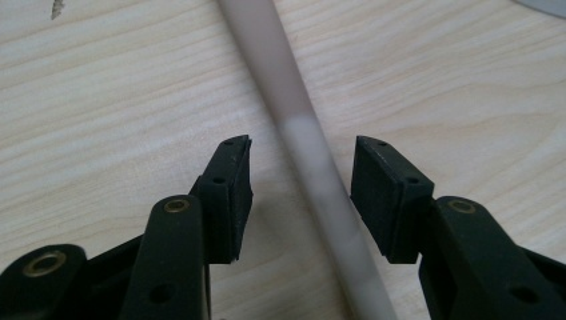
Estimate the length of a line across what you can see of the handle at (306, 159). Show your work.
Physical span ~ 1.6 cm
Endpoints: (291, 166), (330, 150)
Apparent span = sqrt((330 - 291)**2 + (166 - 150)**2) = 42 px
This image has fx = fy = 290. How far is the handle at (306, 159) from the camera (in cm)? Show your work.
Depth = focal length * physical span / apparent span = 290 * 1.6 / 42 = 11.0 cm
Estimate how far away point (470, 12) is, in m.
0.136
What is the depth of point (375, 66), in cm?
13.1
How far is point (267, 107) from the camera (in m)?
0.119
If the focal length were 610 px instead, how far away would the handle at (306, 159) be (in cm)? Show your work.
Depth = focal length * physical span / apparent span = 610 * 1.6 / 42 = 23.2 cm
